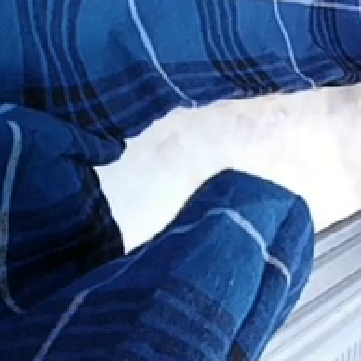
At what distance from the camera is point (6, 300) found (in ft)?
0.624

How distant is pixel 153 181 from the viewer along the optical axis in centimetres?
31.4

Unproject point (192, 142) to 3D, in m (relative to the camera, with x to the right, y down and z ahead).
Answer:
(0.006, -0.019, 0.333)

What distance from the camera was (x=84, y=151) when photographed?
0.225 meters

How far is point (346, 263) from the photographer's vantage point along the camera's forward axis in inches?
19.22

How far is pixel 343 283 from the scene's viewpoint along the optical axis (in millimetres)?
485

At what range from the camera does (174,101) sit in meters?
0.284

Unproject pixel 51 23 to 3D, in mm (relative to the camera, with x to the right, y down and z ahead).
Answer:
(-45, -57, 229)

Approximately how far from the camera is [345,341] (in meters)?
0.499

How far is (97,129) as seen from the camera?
247 millimetres

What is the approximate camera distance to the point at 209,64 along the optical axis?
1.030 feet

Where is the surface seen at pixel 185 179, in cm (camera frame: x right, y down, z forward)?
(0.2, 0.0, 33.1)

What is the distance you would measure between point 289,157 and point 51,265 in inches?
9.32
